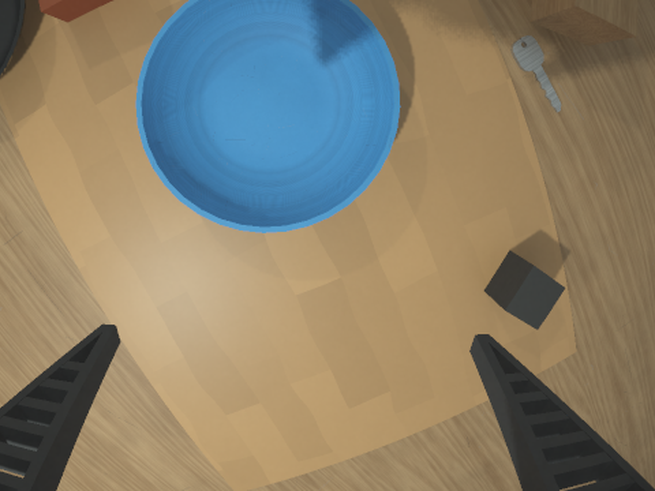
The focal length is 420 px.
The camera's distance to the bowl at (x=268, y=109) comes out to 8.5 in.
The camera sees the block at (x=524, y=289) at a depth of 9.0 in.
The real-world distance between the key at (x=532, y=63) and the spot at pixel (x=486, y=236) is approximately 4.4 in.
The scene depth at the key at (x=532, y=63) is 8.7 in.
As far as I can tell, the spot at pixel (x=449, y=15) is 8.4 in from the camera.
